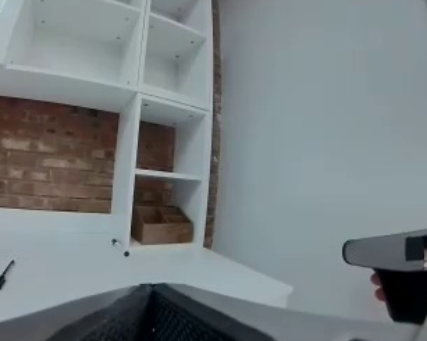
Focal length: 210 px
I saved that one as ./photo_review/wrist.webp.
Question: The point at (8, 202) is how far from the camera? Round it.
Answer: ~55 centimetres

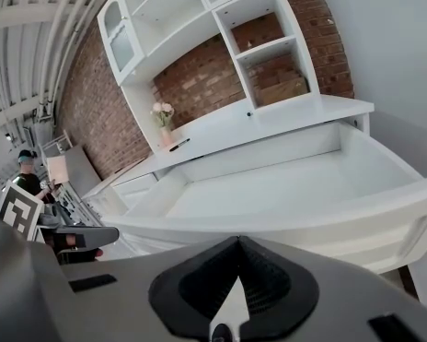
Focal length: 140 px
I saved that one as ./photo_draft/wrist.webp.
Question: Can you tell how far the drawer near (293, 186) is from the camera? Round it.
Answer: ~27 centimetres

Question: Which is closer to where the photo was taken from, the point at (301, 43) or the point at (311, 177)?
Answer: The point at (311, 177)

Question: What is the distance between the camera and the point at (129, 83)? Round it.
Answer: ~79 centimetres

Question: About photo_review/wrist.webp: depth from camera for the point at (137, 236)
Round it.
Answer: ~64 centimetres

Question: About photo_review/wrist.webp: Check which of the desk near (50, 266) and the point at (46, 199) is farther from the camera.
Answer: The point at (46, 199)

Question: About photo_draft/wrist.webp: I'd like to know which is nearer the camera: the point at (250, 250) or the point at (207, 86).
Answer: The point at (250, 250)

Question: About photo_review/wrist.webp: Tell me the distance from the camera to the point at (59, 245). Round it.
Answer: ~48 centimetres

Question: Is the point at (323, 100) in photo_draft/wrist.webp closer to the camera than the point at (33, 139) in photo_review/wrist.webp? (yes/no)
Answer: Yes

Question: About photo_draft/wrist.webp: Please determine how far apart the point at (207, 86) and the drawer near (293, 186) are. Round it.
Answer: ~88 centimetres

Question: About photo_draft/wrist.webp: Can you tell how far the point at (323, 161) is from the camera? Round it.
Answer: ~27 centimetres

